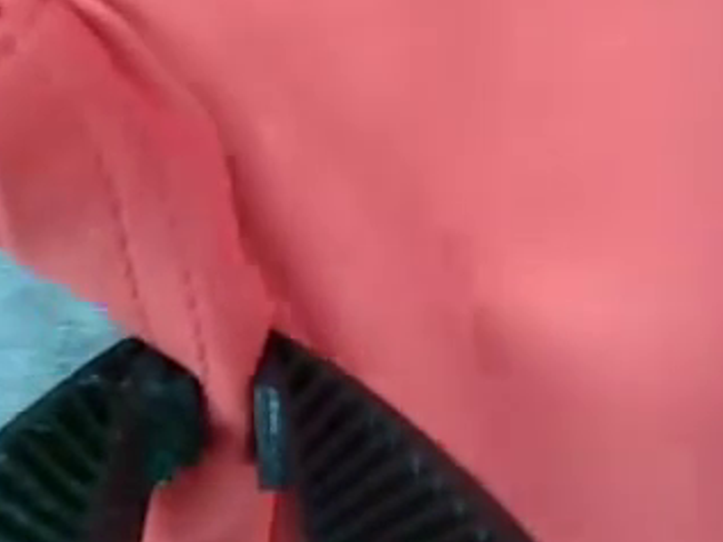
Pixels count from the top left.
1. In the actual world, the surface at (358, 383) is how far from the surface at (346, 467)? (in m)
0.017 metres.
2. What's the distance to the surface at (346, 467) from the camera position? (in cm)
10.9 centimetres.
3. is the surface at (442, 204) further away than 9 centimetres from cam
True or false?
True.
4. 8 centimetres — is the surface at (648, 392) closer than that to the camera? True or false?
False.
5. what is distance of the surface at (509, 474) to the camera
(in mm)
173 millimetres.
